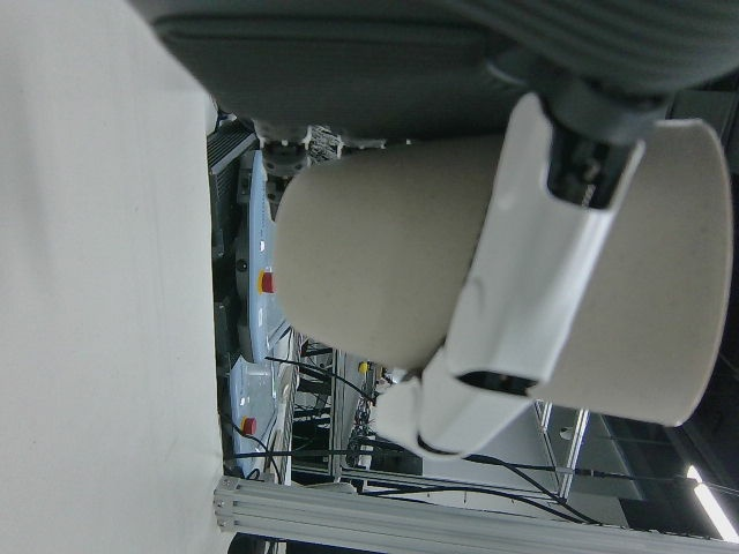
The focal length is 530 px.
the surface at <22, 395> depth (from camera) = 32.6 cm
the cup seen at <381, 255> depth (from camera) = 10.8 cm
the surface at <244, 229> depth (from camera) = 69.8 cm
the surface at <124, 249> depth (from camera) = 42.1 cm
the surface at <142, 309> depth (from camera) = 45.8 cm
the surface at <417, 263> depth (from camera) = 10.6 cm
